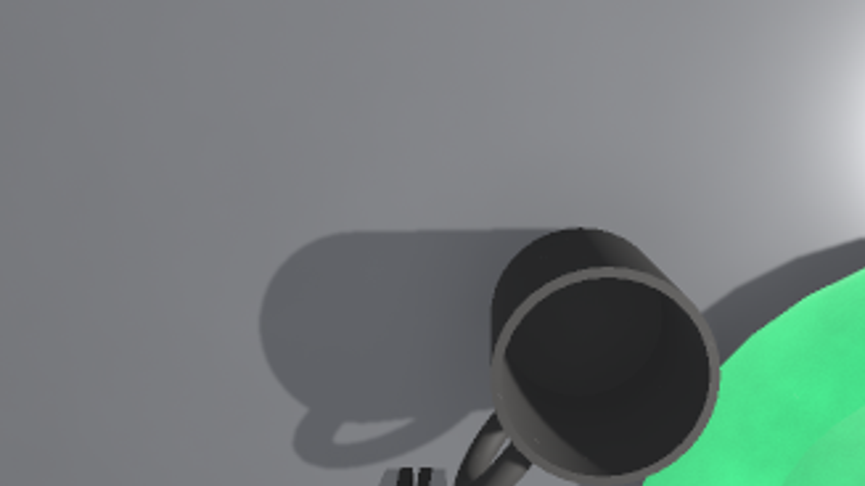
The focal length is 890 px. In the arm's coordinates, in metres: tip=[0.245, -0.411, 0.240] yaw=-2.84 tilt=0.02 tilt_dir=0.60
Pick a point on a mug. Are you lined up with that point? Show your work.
Mug: pixel (588, 368)
Where the gripper would land: (458, 263)
Offset right in the image: about 0.048 m
Offset up in the image: about -0.040 m
Image right, in the arm's axes = (cos(yaw), sin(yaw)) = (cos(-2.84), sin(-2.84)) = (-0.955, -0.297)
Image up, in the arm's axes = (-sin(yaw), cos(yaw)) = (0.297, -0.955)
Move = offset right * image right + offset up * image up = 0.048 * (-0.955, -0.297) + (-0.040) * (0.297, -0.955) = (-0.058, 0.024) m
New position = tip + move = (0.245, -0.411) + (-0.058, 0.024) = (0.187, -0.387) m
Distance to move = sqrt((-0.058)^2 + 0.024^2) = 0.063 m
Lined up (within 0.02 m)? 0.063 >= 0.02, so no
